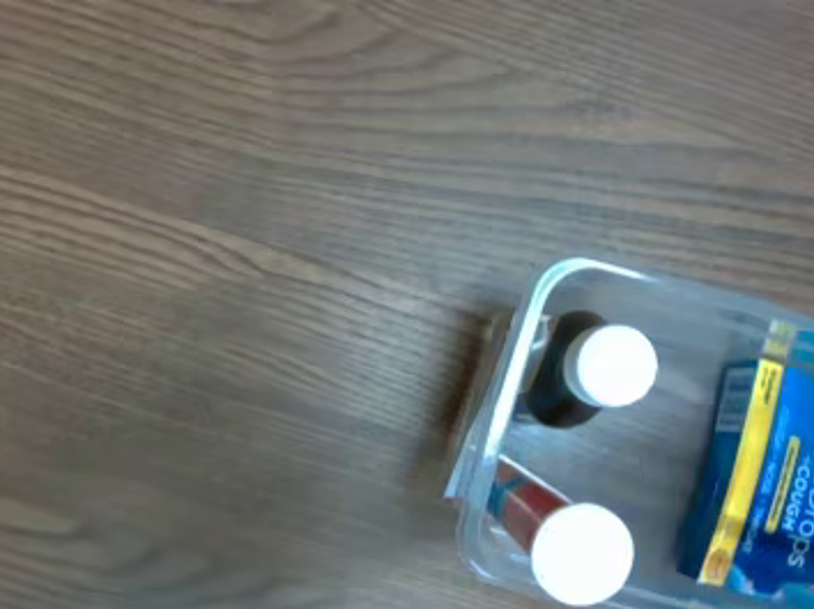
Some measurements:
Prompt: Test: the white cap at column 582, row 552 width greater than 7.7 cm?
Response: nope

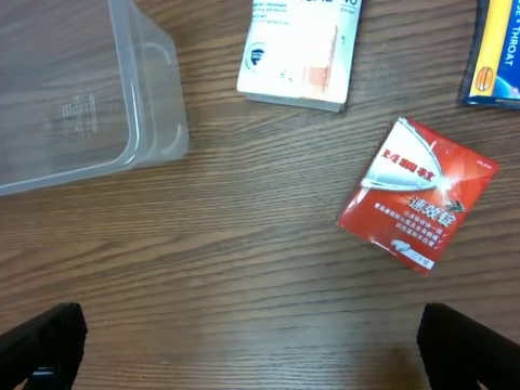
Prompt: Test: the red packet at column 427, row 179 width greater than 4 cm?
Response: yep

